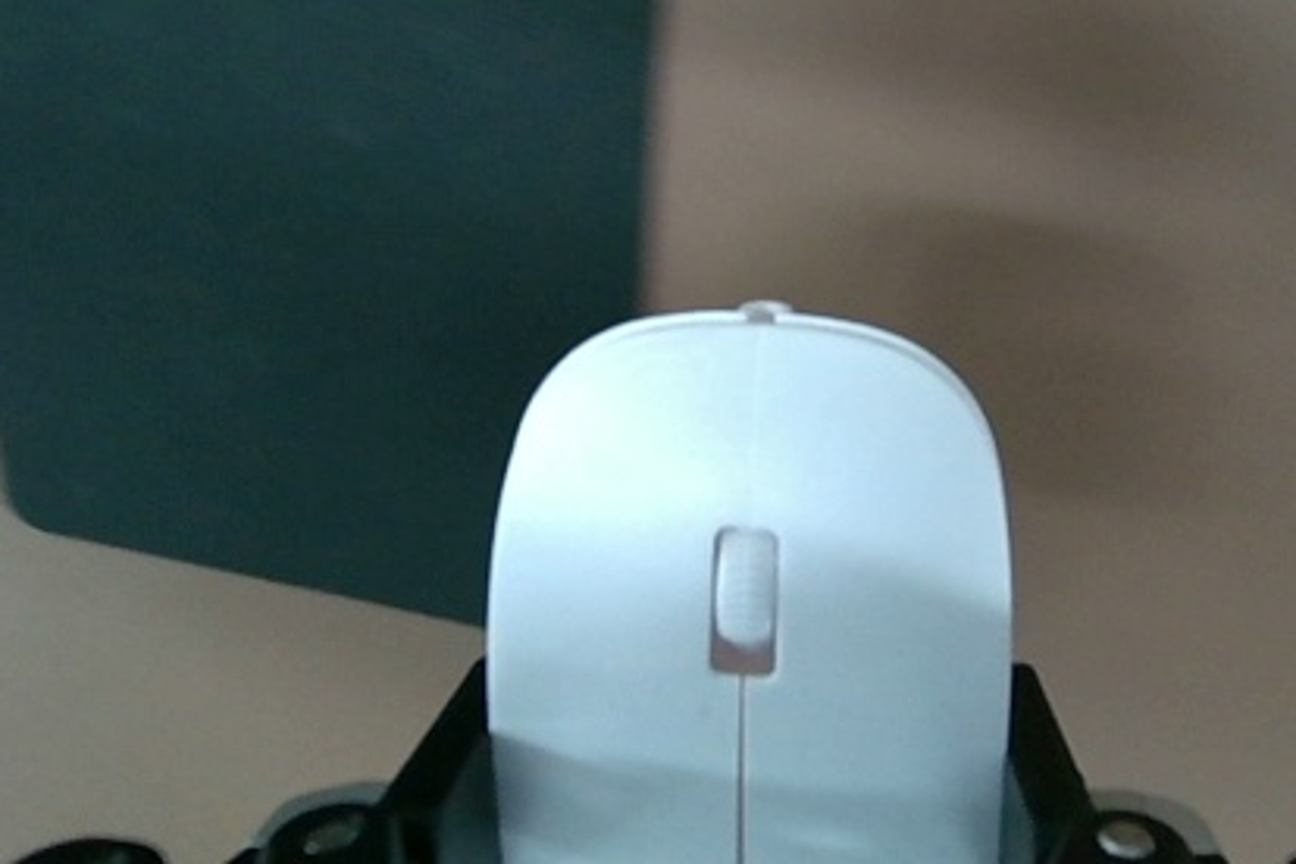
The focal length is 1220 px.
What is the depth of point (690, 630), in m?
0.132
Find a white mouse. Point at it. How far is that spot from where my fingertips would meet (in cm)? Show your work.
Where the fingertips would meet: at (753, 719), depth: about 16.4 cm
White mouse: at (746, 590), depth: about 13.1 cm
Ahead = object depth - fingertip depth = 13.1 - 16.4 = -3.3 cm
Right of the fingertips: about 0.1 cm
Down from the fingertips: about -2.7 cm
Straight-line distance = sqrt(ahead^2 + right^2 + down^2) = sqrt((-3.3)^2 + 0.1^2 + (-2.7)^2) = 4.3 cm
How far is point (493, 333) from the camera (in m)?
0.262
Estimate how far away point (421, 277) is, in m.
0.260
